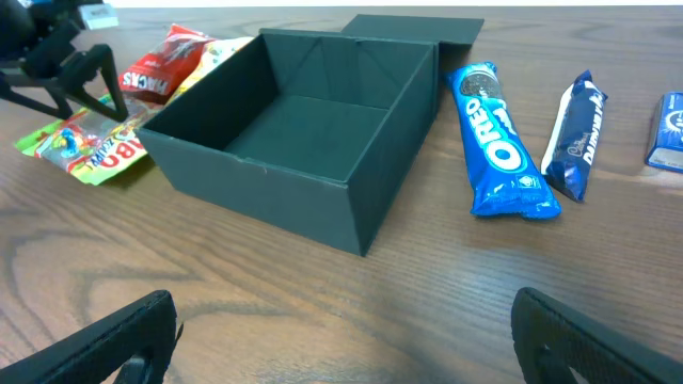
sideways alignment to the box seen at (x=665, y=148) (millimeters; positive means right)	246
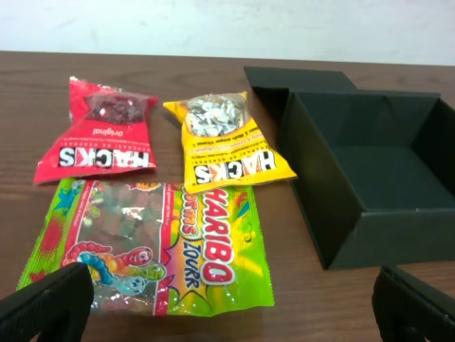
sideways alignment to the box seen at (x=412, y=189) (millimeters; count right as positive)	217
